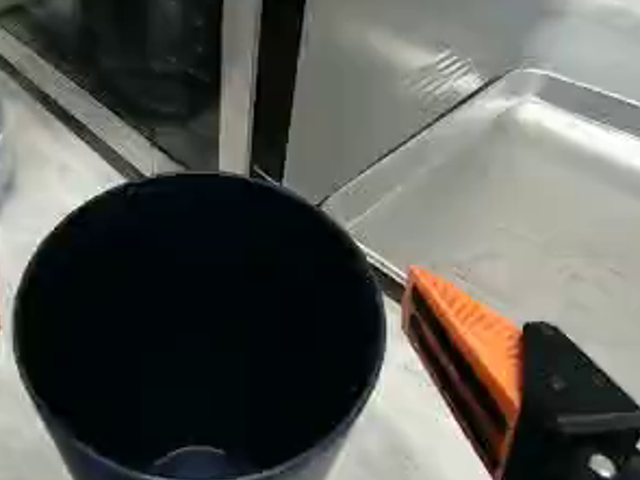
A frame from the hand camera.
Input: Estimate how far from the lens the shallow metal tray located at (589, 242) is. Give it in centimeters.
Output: 39.8
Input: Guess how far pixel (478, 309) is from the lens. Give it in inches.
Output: 6.6
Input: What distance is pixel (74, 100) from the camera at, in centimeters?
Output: 36.0
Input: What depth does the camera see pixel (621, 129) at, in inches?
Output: 19.6
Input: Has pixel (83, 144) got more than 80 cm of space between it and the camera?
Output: No.
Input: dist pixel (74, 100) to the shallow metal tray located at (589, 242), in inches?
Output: 14.9
